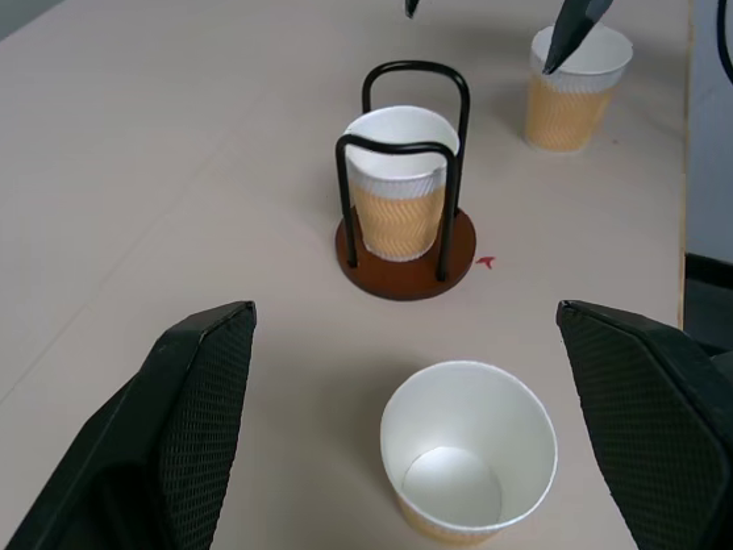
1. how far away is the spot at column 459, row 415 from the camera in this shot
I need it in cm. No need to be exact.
26 cm.
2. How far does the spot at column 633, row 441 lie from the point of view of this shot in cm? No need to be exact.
8 cm.
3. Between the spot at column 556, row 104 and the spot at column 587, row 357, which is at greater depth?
The spot at column 556, row 104.
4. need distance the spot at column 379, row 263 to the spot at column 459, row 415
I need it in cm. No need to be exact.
14 cm.
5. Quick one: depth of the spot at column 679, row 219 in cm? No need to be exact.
39 cm.
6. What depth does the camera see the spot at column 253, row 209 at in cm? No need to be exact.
42 cm.
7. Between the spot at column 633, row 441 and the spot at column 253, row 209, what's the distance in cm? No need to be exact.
38 cm.
